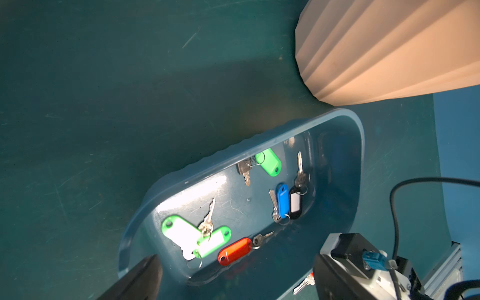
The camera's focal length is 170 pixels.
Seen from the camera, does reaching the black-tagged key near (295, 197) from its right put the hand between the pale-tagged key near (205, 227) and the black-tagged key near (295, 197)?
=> No.
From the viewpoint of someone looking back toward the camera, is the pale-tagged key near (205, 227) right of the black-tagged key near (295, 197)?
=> Yes.
